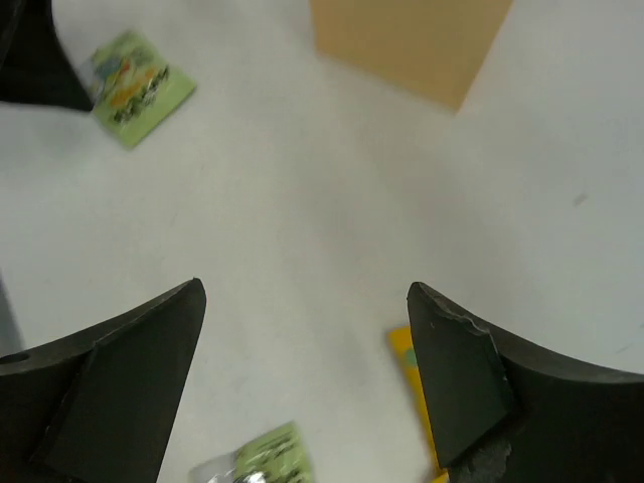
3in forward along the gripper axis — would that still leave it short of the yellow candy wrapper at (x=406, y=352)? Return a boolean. false
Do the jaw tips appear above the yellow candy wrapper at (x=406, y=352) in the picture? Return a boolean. True.
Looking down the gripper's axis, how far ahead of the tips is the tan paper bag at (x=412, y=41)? About 22.5cm.
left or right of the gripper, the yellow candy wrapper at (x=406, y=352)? Easy: right.
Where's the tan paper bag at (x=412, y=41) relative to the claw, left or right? For the tan paper bag at (x=412, y=41), it's right.
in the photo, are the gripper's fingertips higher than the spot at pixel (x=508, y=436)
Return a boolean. True.
